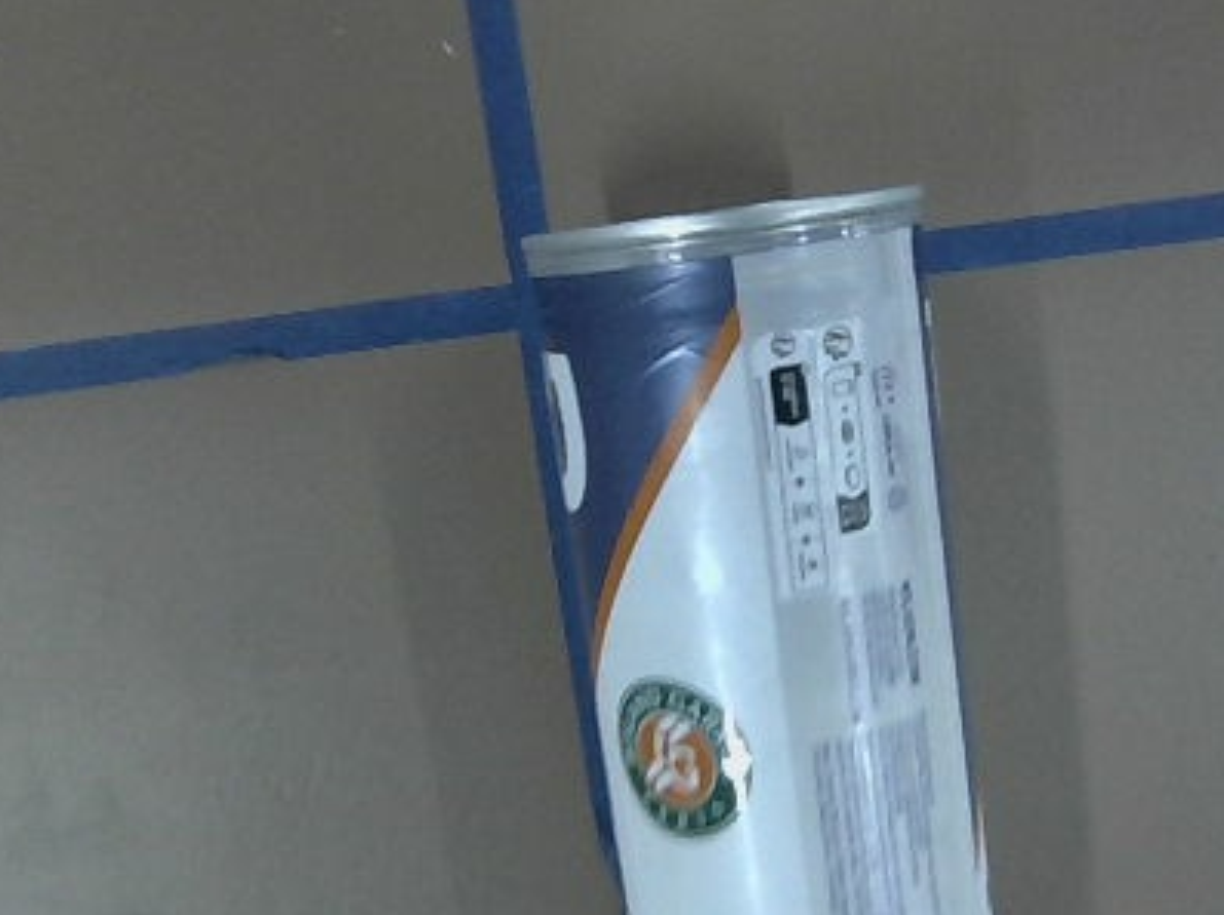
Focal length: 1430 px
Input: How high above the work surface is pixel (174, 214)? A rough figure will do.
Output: Roughly 0 mm.
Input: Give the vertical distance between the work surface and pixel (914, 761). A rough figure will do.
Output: Roughly 67 mm.
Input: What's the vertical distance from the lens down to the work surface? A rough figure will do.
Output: Roughly 315 mm.
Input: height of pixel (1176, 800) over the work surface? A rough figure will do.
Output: Roughly 0 mm.
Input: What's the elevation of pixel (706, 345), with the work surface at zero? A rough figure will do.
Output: Roughly 73 mm.
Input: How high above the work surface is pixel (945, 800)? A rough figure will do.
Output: Roughly 62 mm.
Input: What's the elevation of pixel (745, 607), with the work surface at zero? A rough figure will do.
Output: Roughly 72 mm.
